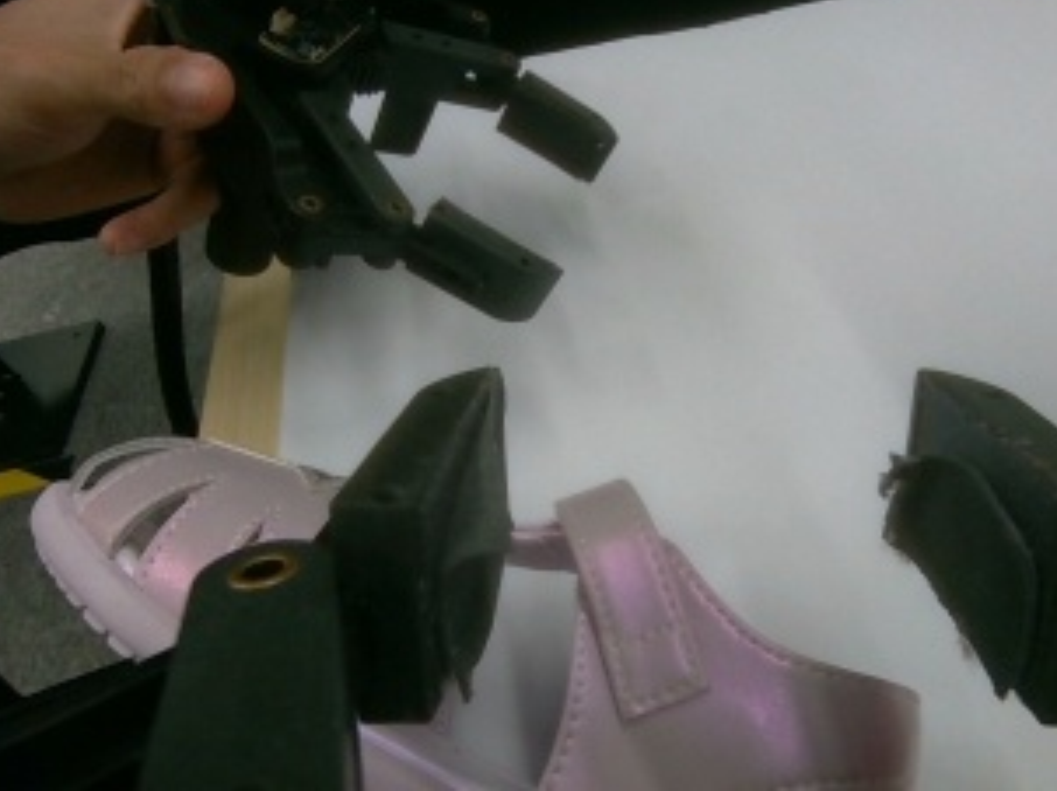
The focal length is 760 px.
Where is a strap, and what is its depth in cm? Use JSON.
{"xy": [617, 551], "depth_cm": 12.3}
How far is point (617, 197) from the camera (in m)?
0.314
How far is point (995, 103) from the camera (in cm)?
33.4
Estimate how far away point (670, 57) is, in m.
0.392
